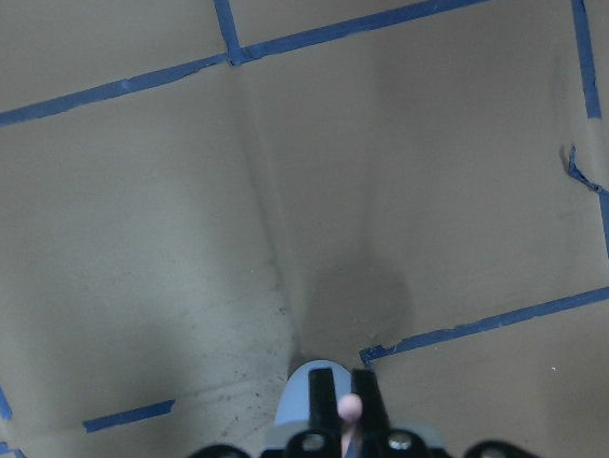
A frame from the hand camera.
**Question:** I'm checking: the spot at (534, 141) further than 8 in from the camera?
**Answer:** Yes.

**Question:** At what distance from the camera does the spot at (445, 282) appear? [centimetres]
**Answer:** It's about 38 cm away.

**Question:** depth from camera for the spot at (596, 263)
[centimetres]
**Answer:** 38 cm.

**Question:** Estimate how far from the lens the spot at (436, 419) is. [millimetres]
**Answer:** Roughly 399 mm.

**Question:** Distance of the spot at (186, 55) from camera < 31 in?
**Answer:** Yes.

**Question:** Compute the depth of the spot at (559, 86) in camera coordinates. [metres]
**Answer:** Somewhere near 0.35 m.

